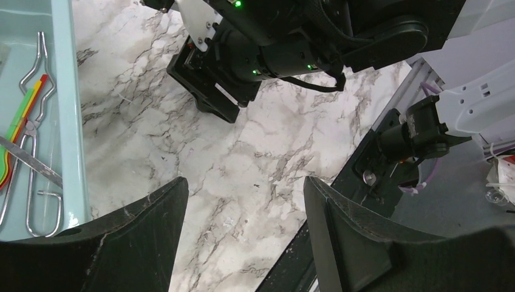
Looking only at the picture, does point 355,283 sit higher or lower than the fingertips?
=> lower
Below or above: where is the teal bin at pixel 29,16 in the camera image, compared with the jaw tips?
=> above
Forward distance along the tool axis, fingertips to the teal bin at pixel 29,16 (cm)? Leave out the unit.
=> 22.1
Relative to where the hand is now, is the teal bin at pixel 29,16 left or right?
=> left
